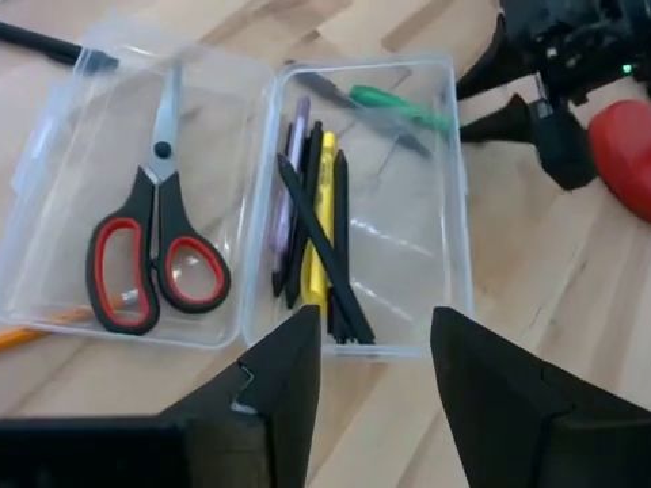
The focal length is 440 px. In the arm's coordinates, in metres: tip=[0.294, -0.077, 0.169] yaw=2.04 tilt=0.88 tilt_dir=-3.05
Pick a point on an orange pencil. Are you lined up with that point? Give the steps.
Orange pencil: pixel (10, 339)
Spot straight below the gripper: (234, 400)
Gap right in the image ≈ -0.118 m
Gap up in the image ≈ 0.024 m
Image right, in the arm's axes = (cos(yaw), sin(yaw)) = (cos(2.04), sin(2.04)) = (-0.452, 0.892)
Image up, in the arm's axes = (-sin(yaw), cos(yaw)) = (-0.892, -0.452)
Move = gap right × image right + gap up × image up = -0.118 × (-0.452, 0.892) + 0.024 × (-0.892, -0.452) = (0.032, -0.116) m
Target = tip + move = (0.294, -0.077) + (0.032, -0.116) = (0.326, -0.193) m
Distance to move = √(0.032² + (-0.116)²) = 0.120 m
Lined up (within 0.02 m)? 0.120 ≥ 0.02, so no
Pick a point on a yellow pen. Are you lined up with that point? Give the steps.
Yellow pen: pixel (313, 278)
Spot straight below the gripper: (234, 400)
Gap right in the image ≈ 0.034 m
Gap up in the image ≈ 0.069 m
Image right, in the arm's axes = (cos(yaw), sin(yaw)) = (cos(2.04), sin(2.04)) = (-0.452, 0.892)
Image up, in the arm's axes = (-sin(yaw), cos(yaw)) = (-0.892, -0.452)
Move = gap right × image right + gap up × image up = 0.034 × (-0.452, 0.892) + 0.069 × (-0.892, -0.452) = (-0.077, -0.001) m
Target = tip + move = (0.294, -0.077) + (-0.077, -0.001) = (0.217, -0.078) m
Distance to move = √((-0.077)² + (-0.001)²) = 0.077 m
Lined up (within 0.02 m)? 0.077 ≥ 0.02, so no
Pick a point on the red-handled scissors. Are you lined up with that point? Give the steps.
Red-handled scissors: pixel (158, 171)
Spot straight below the gripper: (234, 400)
Gap right in the image ≈ -0.065 m
Gap up in the image ≈ 0.133 m
Image right, in the arm's axes = (cos(yaw), sin(yaw)) = (cos(2.04), sin(2.04)) = (-0.452, 0.892)
Image up, in the arm's axes = (-sin(yaw), cos(yaw)) = (-0.892, -0.452)
Move = gap right × image right + gap up × image up = -0.065 × (-0.452, 0.892) + 0.133 × (-0.892, -0.452) = (-0.089, -0.118) m
Target = tip + move = (0.294, -0.077) + (-0.089, -0.118) = (0.205, -0.195) m
Distance to move = √((-0.089)² + (-0.118)²) = 0.148 m
Lined up (within 0.02 m)? 0.148 ≥ 0.02, so no
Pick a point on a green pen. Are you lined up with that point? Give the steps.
Green pen: pixel (370, 96)
Spot straight below the gripper: (234, 400)
Gap right in the image ≈ 0.084 m
Gap up in the image ≈ 0.246 m
Image right, in the arm's axes = (cos(yaw), sin(yaw)) = (cos(2.04), sin(2.04)) = (-0.452, 0.892)
Image up, in the arm's axes = (-sin(yaw), cos(yaw)) = (-0.892, -0.452)
Move = gap right × image right + gap up × image up = 0.084 × (-0.452, 0.892) + 0.246 × (-0.892, -0.452) = (-0.257, -0.036) m
Target = tip + move = (0.294, -0.077) + (-0.257, -0.036) = (0.037, -0.113) m
Distance to move = √((-0.257)² + (-0.036)²) = 0.260 m
Lined up (within 0.02 m)? 0.260 ≥ 0.02, so no
